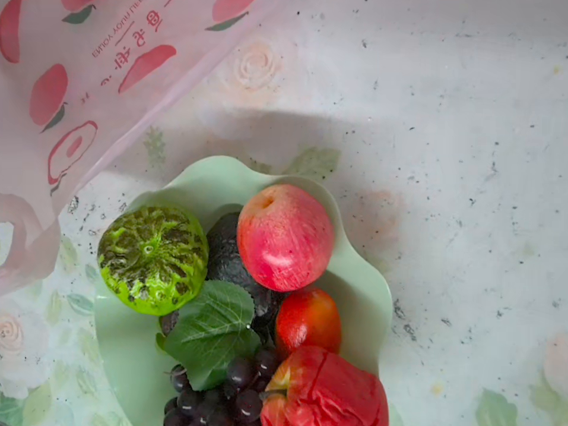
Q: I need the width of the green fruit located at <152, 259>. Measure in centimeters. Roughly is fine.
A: About 7 cm.
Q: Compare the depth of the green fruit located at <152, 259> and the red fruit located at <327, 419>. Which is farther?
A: The green fruit.
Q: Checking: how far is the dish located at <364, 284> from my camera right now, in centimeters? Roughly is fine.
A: About 27 cm.
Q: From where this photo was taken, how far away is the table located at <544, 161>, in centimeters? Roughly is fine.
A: About 27 cm.
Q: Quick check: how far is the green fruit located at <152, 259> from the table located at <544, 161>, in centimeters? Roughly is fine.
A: About 27 cm.
